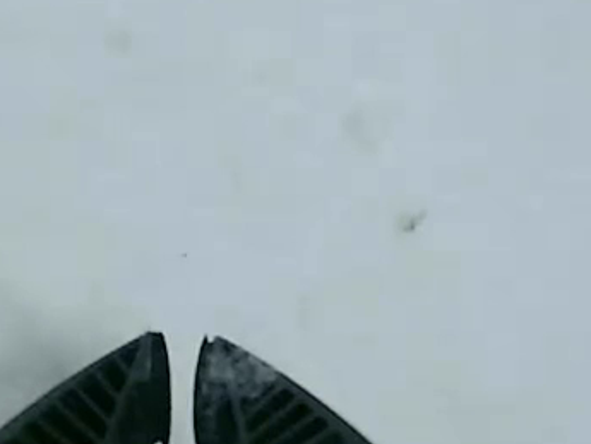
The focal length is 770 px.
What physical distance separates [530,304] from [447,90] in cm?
5.6

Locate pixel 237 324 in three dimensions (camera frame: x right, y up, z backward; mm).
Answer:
(-12, -22, -160)

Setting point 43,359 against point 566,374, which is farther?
point 566,374

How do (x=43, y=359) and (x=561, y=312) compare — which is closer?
(x=43, y=359)

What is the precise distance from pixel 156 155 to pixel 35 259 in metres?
0.03

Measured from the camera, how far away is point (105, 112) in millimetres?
153

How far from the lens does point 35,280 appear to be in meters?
0.14

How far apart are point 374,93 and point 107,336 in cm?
8.1

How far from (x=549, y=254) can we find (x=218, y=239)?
86mm

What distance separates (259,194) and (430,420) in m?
0.07

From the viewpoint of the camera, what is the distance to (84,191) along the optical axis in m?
0.15

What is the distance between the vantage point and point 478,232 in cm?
18.8

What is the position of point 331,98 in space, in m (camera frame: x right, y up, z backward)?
(0.008, 0.027, -0.175)

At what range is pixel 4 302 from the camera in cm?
14.2

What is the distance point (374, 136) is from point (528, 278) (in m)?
0.05

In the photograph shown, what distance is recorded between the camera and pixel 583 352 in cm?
20.0

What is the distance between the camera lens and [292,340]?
16.6 cm

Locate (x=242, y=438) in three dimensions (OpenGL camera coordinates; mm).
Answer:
(-7, -30, -106)

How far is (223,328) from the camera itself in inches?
6.27

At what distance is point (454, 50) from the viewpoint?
190 mm
